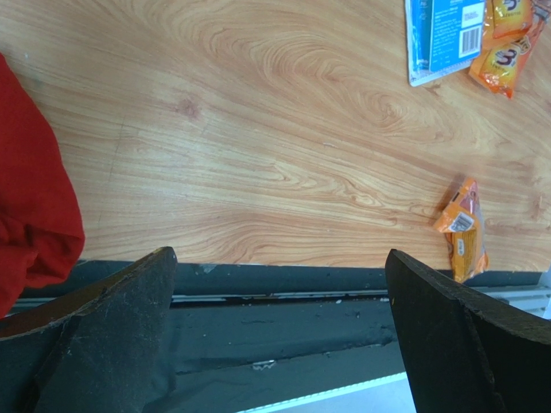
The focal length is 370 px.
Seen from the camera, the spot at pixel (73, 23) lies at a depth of 212 millimetres.
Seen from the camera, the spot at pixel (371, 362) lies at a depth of 461 millimetres.
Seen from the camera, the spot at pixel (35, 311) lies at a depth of 86 millimetres.
